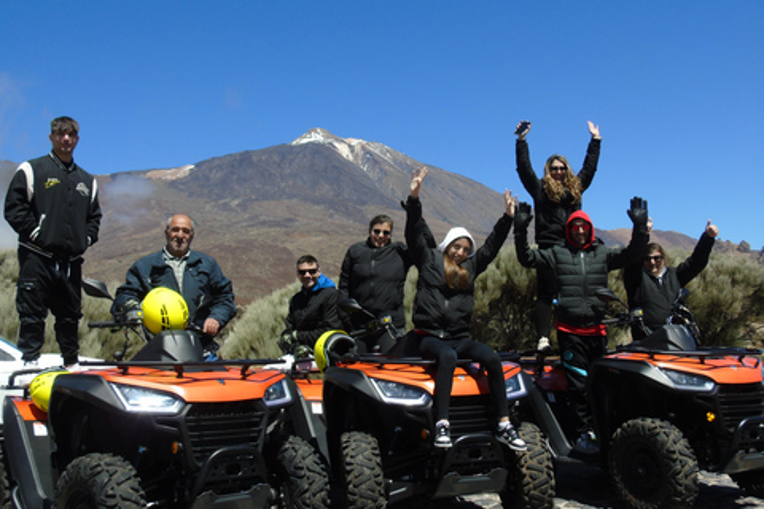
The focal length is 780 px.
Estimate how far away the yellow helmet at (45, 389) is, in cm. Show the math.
Opposite edges: (64, 369), (42, 411)
True size ≈ 29.1 cm
Size in pixels = √((64 − 42)² + (411 − 369)²) = 47 px
Depth = focal length × true size ÷ size in pixels = 780 × 29.1 ÷ 47 = 482.9 cm
